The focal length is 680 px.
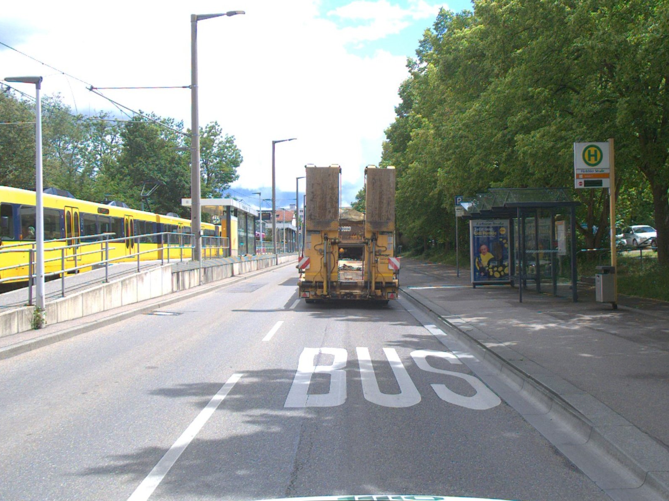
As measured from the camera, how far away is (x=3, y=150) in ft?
123

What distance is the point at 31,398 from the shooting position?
686 cm

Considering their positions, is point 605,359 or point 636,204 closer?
point 605,359

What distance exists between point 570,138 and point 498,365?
9412 mm

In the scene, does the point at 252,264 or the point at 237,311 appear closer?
the point at 237,311

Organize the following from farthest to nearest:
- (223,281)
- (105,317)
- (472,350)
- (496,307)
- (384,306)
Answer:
(223,281), (384,306), (496,307), (105,317), (472,350)

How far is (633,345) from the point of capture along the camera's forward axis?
29.5 feet

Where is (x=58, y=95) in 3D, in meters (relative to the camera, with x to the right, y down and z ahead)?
(-24.65, -13.27, 61.17)

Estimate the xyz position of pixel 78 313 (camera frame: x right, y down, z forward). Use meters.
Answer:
(-4.95, 1.16, 13.24)

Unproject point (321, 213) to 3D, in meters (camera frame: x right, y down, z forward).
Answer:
(-0.32, -0.87, 16.42)

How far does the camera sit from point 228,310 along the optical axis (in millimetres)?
16605

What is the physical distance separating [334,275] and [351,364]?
7682 mm

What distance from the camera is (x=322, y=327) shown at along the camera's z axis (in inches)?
522

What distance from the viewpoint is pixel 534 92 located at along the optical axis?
1889 centimetres

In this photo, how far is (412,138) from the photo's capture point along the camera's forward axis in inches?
1546

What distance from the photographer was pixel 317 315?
1537 cm

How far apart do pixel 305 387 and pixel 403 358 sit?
2.42 meters

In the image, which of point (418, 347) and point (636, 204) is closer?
point (418, 347)

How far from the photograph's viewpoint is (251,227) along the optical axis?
39.9 m

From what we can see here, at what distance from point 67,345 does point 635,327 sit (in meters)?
8.98

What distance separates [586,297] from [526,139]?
13.6 ft

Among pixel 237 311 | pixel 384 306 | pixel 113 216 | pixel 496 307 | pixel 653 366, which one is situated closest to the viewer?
pixel 653 366

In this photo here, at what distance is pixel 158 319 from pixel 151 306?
5.46ft
